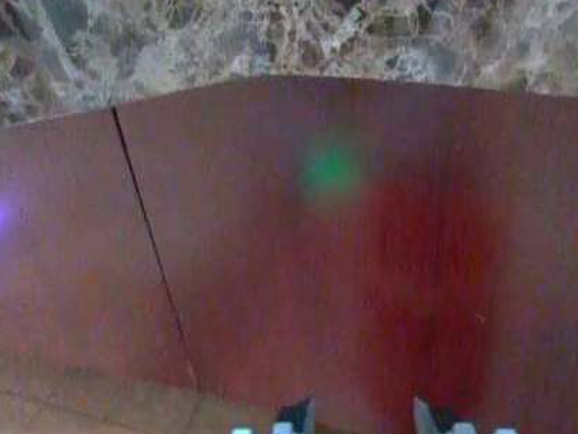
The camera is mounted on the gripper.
1. is the spot at pixel x=431, y=254 closer than 10 in to the camera
Write 1 for yes and 0 for no.
0
2. How far is the spot at pixel x=340, y=33 from me, looking through this camera? I need it in inches.
12.4 in
3. How do the spot at pixel x=171, y=127 and the spot at pixel x=82, y=414 compare, which is closer to the camera?
the spot at pixel x=171, y=127
4. How long would a straight line from the spot at pixel x=82, y=414 to the spot at pixel x=431, y=254 be? I need it in inches.
29.4 in
5. Compute the depth of the spot at pixel x=324, y=251 in camera coordinates. I need it in inches.
18.2 in
6. Between the spot at pixel x=387, y=140 and the spot at pixel x=337, y=333, what's the distance? I need it in inches.
7.4 in
